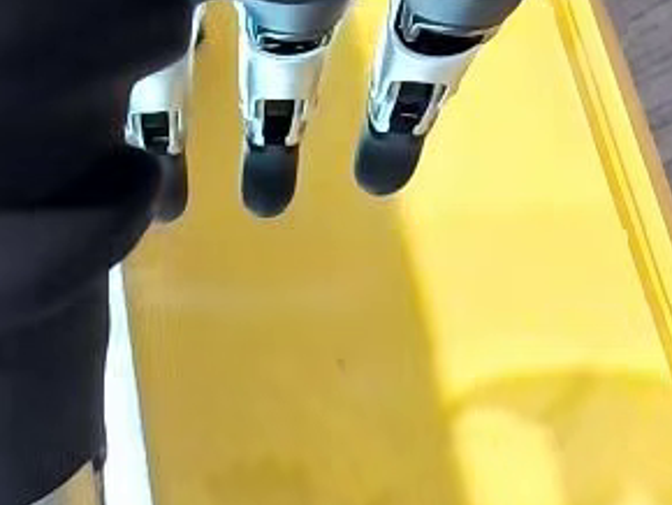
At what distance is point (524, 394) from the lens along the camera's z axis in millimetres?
472

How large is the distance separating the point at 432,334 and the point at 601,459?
130mm

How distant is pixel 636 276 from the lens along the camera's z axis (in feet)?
1.500

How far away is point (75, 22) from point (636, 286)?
449 millimetres

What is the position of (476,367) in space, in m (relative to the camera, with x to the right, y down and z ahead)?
(0.090, 0.077, 0.493)

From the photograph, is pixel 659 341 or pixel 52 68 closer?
pixel 52 68

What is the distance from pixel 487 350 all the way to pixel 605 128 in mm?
148

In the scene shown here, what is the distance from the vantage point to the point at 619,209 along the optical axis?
1.546 feet

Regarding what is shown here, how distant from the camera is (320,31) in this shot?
14.8 centimetres

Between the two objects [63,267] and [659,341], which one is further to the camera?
[659,341]

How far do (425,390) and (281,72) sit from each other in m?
0.380

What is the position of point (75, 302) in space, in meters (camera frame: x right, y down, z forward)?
(-0.022, 0.004, 0.057)

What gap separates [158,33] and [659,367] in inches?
17.06

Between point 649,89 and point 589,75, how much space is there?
0.228 m

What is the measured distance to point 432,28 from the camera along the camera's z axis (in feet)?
0.449

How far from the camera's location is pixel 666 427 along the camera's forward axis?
1.407 ft

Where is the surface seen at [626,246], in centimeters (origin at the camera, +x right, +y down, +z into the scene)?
(16.3, 0.0, 46.4)

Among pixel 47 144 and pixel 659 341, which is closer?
pixel 47 144

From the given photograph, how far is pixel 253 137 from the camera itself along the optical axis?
0.185 m

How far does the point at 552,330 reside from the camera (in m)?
0.473

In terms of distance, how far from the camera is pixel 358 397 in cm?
53.2
